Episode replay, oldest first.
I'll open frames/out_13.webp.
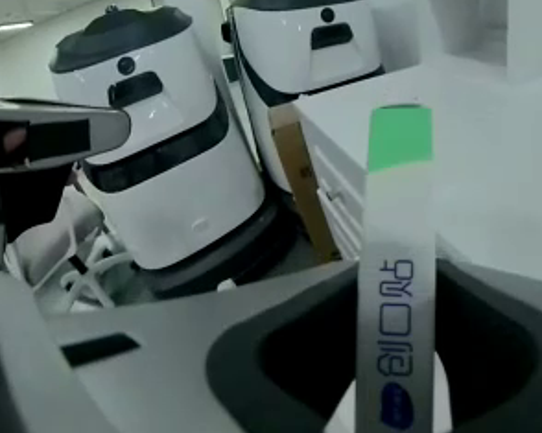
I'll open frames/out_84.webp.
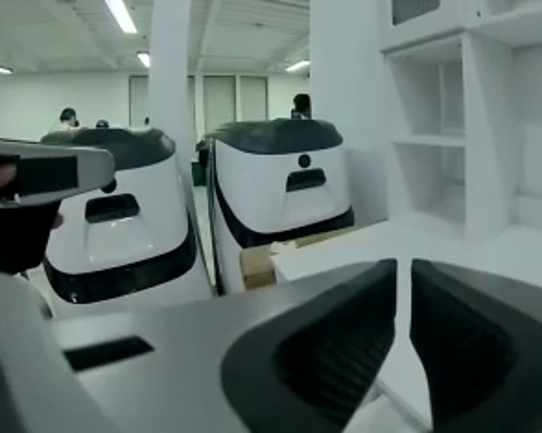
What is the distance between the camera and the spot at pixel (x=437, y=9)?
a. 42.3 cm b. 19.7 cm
a
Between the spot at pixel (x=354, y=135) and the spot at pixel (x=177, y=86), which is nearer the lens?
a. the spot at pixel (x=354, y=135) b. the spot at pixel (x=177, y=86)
a
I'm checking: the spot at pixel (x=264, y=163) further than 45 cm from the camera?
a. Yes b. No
a
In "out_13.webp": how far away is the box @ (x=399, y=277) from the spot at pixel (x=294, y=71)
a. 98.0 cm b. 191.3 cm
a
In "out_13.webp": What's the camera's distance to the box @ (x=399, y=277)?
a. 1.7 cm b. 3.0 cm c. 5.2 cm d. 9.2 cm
d
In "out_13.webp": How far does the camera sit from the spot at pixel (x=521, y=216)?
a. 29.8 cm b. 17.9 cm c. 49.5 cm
b
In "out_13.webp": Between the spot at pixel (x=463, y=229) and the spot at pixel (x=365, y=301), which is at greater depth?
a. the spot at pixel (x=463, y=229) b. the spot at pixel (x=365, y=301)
a
